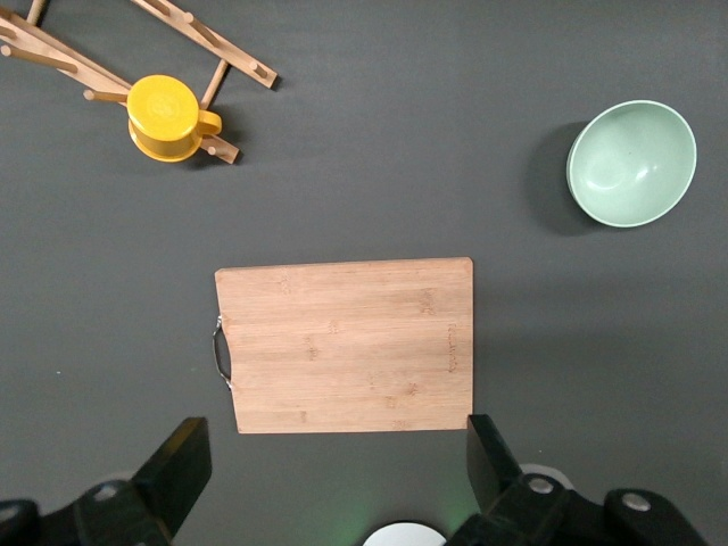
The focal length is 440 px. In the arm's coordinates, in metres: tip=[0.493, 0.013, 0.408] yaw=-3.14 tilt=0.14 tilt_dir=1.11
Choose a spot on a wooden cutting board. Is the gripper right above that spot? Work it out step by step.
Wooden cutting board: at (357, 346)
Spot straight below the gripper: (379, 259)
Offset right in the image ≈ -0.029 m
Offset up in the image ≈ -0.117 m
Image right, in the arm's axes = (cos(yaw), sin(yaw)) = (cos(-3.14), sin(-3.14)) = (-1.000, -0.002)
Image up, in the arm's axes = (-sin(yaw), cos(yaw)) = (0.002, -1.000)
Move = offset right · image right + offset up · image up = -0.029 · (-1.000, -0.002) + (-0.117) · (0.002, -1.000) = (0.029, 0.117) m
New position = tip + move = (0.493, 0.013) + (0.029, 0.117) = (0.522, 0.130) m
Length of the move = √(0.029² + 0.117²) = 0.121 m
Lined up (within 0.02 m)? 0.121 ≥ 0.02, so no
